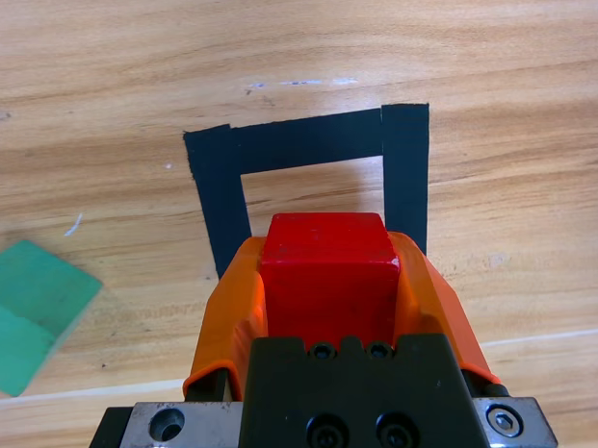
Prompt: Any idea how far the spot at pixel column 518, row 408 is from the black tape square seen at column 311, row 140? Measure in centimetres. Round it.
Response: Around 12 cm.

Prompt: How far from the camera would you say the black tape square seen at column 311, row 140 is? Measure in centimetres. Round it.
Response: 16 cm from the camera.

Prompt: Depth of the red cube seen at column 327, row 267 from the viewer? Measure in centimetres. Round it.
Response: 11 cm, roughly.

Prompt: Check which of the teal-green cube seen at column 32, row 311 and the spot at pixel column 499, row 220 is farther from the camera.
Response: The spot at pixel column 499, row 220, by depth.

Prompt: What's the as-the-crow-flies distance from the red cube seen at column 327, row 267 to the teal-green cube seen at column 32, row 311? Measure in centimetres. Round it.
Response: About 12 cm apart.

